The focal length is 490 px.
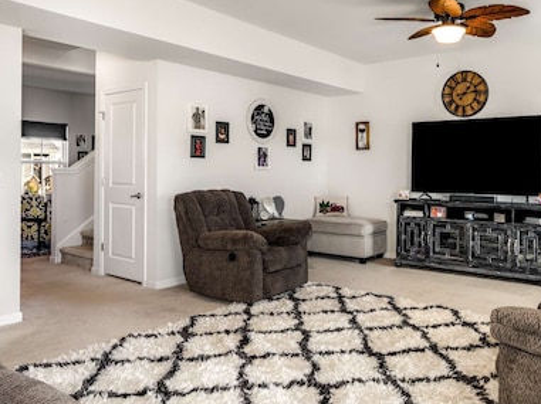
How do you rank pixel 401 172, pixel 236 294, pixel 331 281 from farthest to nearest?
1. pixel 401 172
2. pixel 331 281
3. pixel 236 294

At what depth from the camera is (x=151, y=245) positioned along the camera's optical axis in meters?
4.96

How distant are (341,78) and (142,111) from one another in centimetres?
250

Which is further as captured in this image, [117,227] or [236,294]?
[117,227]

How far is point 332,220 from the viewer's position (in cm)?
613

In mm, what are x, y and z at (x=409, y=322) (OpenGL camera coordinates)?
(1043, -895, -3603)

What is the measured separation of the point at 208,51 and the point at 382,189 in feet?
10.2

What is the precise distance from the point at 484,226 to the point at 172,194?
10.7 ft

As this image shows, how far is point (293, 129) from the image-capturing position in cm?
640

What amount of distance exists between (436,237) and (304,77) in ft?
7.75

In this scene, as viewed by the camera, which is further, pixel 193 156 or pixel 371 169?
pixel 371 169

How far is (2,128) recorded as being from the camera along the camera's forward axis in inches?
150

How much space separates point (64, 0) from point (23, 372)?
2.37 metres

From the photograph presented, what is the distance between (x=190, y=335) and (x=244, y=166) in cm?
263

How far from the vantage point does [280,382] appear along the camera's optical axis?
2.70 m

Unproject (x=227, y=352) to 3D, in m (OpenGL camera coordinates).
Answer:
(-0.25, -0.94, -3.15)

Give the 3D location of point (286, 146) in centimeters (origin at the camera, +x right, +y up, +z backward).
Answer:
(22, 72, -631)

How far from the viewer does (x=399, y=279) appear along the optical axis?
16.5 feet

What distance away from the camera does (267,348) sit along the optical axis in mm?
3209

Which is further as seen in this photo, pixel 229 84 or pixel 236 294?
pixel 229 84

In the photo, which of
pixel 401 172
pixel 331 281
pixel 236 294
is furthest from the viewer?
pixel 401 172

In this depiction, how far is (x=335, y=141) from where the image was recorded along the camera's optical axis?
689cm

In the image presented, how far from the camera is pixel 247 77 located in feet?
18.2
